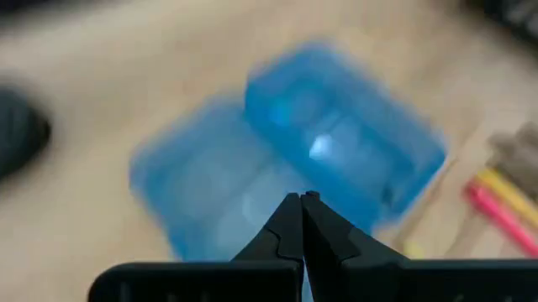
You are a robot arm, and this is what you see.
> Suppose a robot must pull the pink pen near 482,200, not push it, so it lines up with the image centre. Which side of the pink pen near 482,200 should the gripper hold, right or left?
Left.
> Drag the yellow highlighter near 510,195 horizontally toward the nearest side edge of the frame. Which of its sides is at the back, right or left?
Left.
